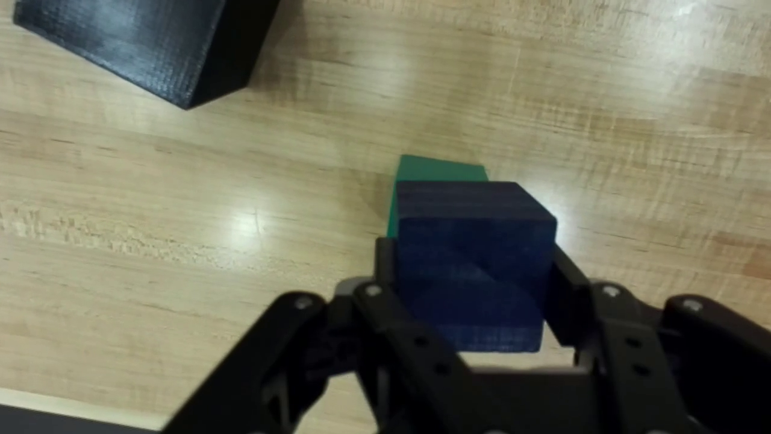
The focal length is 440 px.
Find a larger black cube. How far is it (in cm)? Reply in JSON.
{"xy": [181, 46], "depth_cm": 15.6}
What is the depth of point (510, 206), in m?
0.15
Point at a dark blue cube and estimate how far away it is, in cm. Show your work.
Position in the image: (477, 229)
Edges: (398, 265), (550, 267)
Span in the image = sqrt((550 - 398)^2 + (267 - 265)^2) = 152 px
Physical span: about 5.0 cm
Distance from the camera = focal length * physical span / span in the image = 440 * 5.0 / 152 = 14.5 cm
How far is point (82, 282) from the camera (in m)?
0.28
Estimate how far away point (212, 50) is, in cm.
15.9
